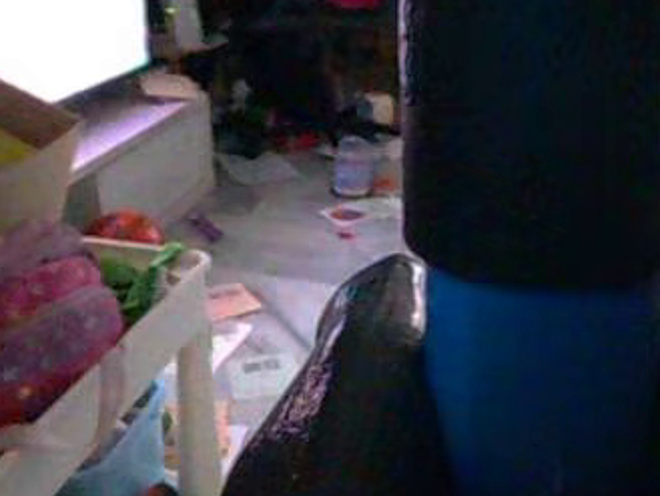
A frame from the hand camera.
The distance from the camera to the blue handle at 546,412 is 6.1 centimetres.
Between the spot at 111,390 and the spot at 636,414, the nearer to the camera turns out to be the spot at 636,414.
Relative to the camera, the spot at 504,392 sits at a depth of 6.2 centimetres.
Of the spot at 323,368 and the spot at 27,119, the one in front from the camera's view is the spot at 323,368.
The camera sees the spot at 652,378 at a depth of 6.4 centimetres.
